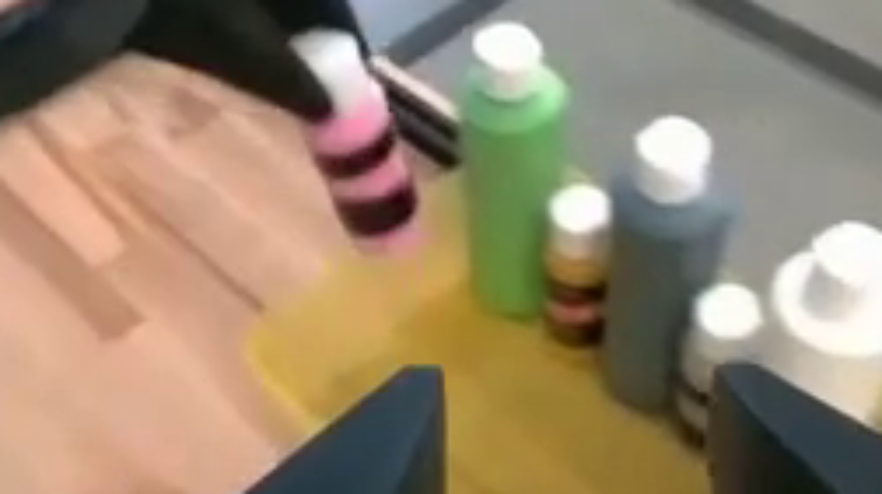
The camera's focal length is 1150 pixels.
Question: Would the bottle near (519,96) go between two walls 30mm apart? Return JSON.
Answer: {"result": false}

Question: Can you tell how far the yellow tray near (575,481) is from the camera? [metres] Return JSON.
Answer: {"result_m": 0.533}

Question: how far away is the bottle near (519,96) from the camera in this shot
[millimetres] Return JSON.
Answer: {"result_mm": 491}

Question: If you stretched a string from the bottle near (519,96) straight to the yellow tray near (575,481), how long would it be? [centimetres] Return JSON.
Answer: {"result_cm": 18.2}

